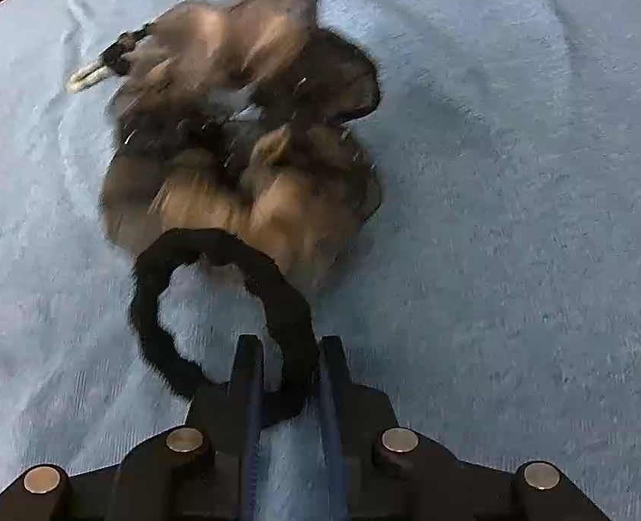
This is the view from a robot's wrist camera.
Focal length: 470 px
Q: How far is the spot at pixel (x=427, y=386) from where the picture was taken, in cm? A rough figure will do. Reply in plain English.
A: I'd estimate 12 cm.
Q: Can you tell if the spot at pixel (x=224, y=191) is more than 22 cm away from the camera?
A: no
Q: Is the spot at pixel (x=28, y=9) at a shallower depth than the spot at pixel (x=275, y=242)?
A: no
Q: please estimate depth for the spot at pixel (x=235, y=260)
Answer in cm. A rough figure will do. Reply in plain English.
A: Estimated at 11 cm.
